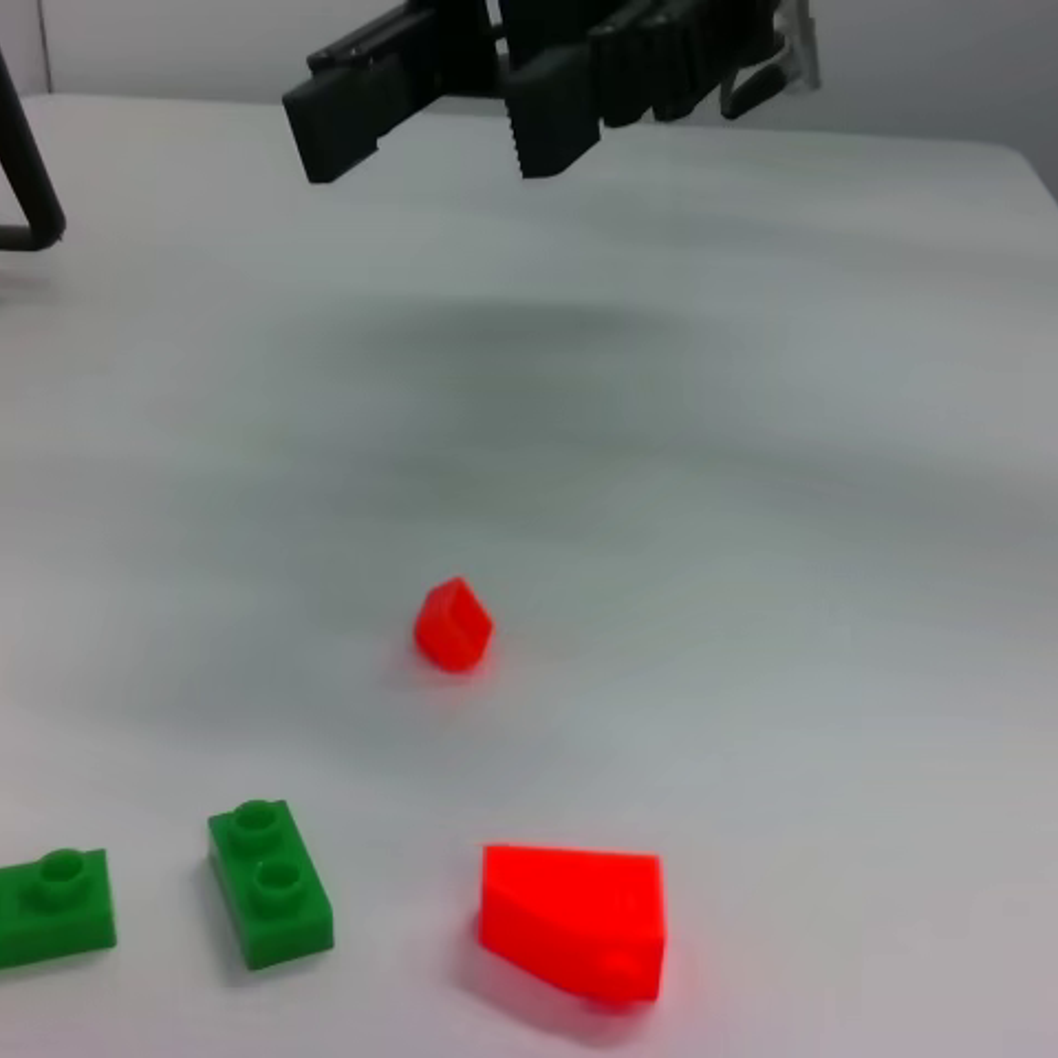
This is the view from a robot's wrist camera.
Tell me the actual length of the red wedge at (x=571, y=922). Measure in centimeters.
around 3.4 cm
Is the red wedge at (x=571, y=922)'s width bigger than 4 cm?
Nope
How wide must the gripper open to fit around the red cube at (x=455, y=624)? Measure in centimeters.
Around 1.9 cm across.
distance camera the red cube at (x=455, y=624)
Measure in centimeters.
I'd say 30.9 cm.
